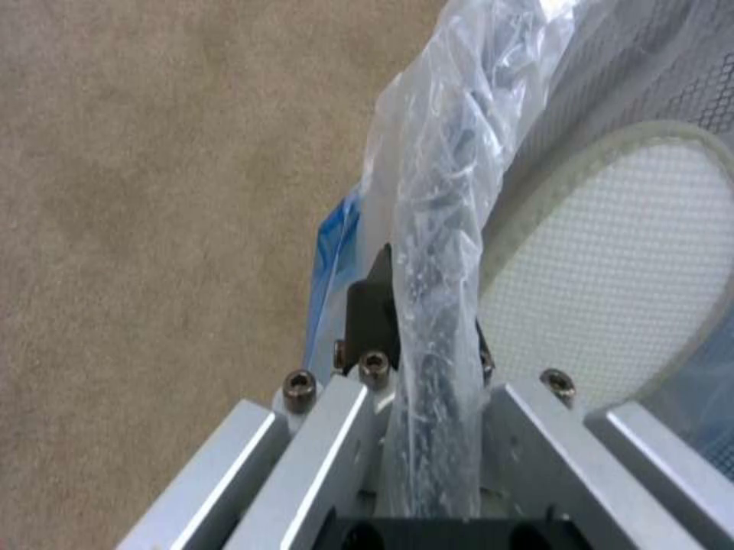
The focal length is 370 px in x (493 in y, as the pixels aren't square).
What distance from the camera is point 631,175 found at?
0.560 ft

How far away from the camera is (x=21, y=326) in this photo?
1.240 feet

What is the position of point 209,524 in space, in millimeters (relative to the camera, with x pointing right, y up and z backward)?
(-27, -32, -64)

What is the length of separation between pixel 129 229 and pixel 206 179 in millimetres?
102

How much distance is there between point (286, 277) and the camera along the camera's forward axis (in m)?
0.482

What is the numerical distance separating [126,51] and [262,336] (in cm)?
34.9

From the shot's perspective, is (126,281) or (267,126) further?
(267,126)

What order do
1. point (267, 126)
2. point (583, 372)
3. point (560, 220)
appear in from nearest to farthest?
point (560, 220)
point (583, 372)
point (267, 126)

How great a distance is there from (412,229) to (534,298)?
0.385 feet

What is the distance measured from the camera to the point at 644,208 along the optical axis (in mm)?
176

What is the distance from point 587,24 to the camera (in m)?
0.137

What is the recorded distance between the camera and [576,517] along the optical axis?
67 millimetres

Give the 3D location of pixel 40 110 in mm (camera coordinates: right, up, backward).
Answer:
(-390, 151, -443)

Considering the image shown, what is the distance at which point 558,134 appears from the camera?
16.5 cm

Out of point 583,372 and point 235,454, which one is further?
point 583,372

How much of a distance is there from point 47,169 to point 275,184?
259 millimetres

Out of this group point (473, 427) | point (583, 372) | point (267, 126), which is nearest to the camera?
point (473, 427)

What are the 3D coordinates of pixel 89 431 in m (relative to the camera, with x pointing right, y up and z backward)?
(-0.278, -0.116, -0.372)

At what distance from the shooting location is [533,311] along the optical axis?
19.4cm

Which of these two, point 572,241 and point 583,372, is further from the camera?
point 583,372

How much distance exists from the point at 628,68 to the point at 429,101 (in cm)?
10.3

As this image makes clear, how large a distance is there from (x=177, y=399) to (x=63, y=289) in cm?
15.1

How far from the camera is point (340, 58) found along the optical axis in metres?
0.626
